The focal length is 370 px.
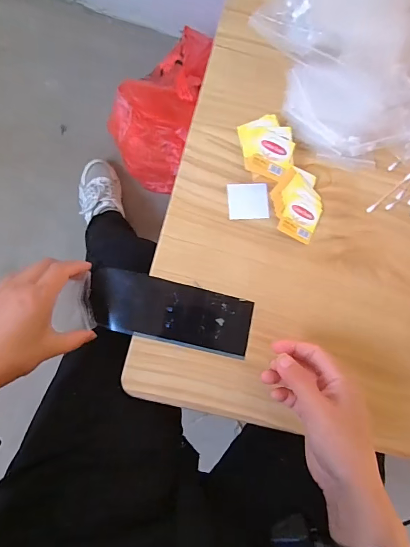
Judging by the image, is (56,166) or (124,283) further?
(56,166)

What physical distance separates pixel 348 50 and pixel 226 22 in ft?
0.459

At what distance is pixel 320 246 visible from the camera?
395 millimetres

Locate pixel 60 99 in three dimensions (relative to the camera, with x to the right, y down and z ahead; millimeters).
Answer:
(-355, -427, 917)

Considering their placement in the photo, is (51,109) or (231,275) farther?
(51,109)

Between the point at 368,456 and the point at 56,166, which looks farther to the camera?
the point at 56,166

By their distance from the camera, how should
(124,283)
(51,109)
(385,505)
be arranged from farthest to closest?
1. (51,109)
2. (124,283)
3. (385,505)

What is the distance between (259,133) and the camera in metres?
0.376

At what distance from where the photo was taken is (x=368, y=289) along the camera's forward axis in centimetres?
38.6

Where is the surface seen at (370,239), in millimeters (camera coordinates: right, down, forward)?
(182, -37, 398)

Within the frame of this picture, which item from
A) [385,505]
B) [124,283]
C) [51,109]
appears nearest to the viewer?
[385,505]

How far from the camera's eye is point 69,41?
0.917m

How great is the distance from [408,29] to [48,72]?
0.809 metres

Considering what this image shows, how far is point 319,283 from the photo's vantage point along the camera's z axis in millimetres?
390

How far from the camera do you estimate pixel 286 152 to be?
14.99 inches

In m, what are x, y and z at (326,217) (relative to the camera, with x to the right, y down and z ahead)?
(0.134, -0.062, 0.400)

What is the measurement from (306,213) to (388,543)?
0.289 metres

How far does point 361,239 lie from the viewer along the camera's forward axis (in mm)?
397

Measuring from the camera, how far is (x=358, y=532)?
9.91 inches

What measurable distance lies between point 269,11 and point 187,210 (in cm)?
24.1

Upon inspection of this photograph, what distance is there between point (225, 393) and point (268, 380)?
0.187 ft

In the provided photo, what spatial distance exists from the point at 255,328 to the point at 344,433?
0.137 m

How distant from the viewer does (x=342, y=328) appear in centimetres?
38.1
